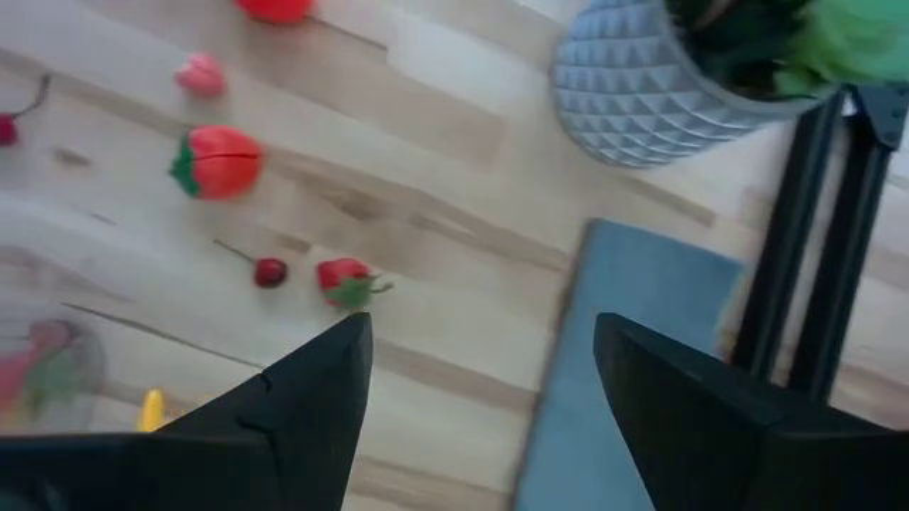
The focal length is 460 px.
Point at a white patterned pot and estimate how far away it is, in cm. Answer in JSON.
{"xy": [645, 112], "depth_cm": 26.2}
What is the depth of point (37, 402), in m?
0.27
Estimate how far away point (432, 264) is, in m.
0.32
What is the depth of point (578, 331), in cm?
32.6
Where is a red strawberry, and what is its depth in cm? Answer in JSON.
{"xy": [345, 277], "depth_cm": 27.8}
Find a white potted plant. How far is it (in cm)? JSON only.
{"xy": [679, 71], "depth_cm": 22.4}
